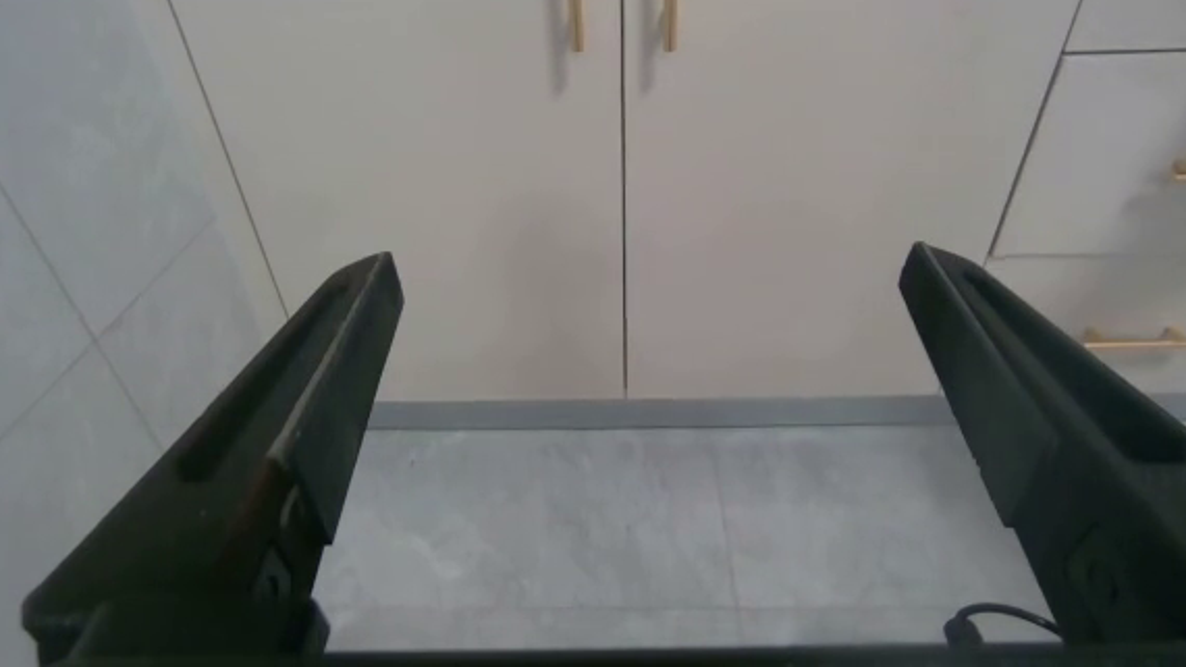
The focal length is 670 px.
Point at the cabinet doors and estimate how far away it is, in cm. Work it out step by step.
Location: (775, 148)
Edges: (626, 157), (1020, 157)
Span in pixels = 1020 - 626 = 394 px
Actual span: about 37.8 cm
Distance from the camera = focal length * actual span / span in pixels = 670 * 37.8 / 394 = 64.3 cm
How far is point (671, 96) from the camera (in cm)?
60.4
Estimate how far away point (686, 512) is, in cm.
84.1
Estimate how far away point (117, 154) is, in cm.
54.6
